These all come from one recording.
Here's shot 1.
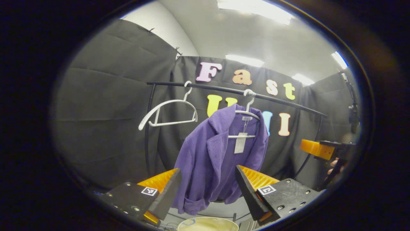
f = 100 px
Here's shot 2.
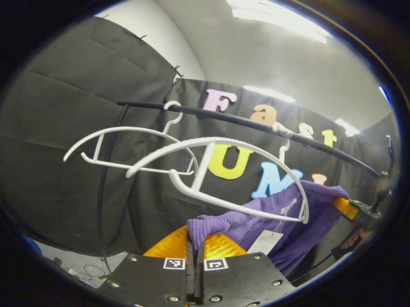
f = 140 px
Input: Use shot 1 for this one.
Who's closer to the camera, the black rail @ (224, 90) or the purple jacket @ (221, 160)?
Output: The purple jacket.
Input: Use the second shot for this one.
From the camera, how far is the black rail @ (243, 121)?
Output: The camera is 0.266 m from the black rail @ (243, 121).
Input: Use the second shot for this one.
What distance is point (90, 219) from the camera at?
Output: I'd estimate 0.585 m.
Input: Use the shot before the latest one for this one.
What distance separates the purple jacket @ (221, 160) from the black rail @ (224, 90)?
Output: About 0.290 m.
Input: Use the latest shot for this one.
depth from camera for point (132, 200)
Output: That's 0.888 m.
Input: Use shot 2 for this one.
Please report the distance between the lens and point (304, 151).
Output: Roughly 0.930 m.
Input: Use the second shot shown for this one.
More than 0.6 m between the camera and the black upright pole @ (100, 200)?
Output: No
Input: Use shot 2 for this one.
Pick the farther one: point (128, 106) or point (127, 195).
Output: That would be point (127, 195).
